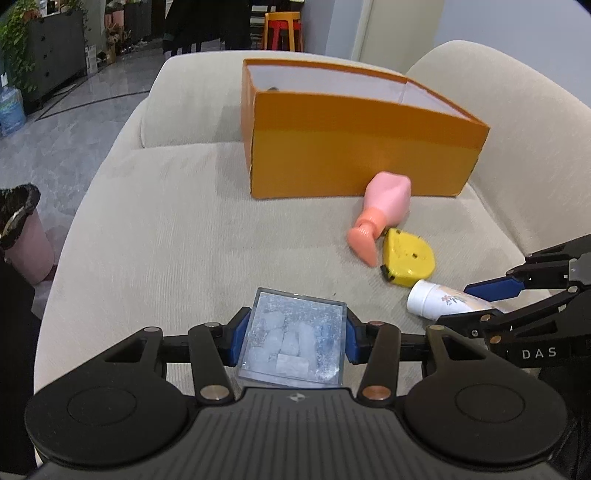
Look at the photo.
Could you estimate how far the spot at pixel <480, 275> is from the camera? About 263 mm
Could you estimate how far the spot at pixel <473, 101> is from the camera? About 421 mm
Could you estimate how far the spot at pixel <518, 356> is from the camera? About 106 mm
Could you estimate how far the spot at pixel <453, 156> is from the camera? About 292 mm
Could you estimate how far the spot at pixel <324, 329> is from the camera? About 119 mm
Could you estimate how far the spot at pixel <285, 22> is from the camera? About 1620 mm
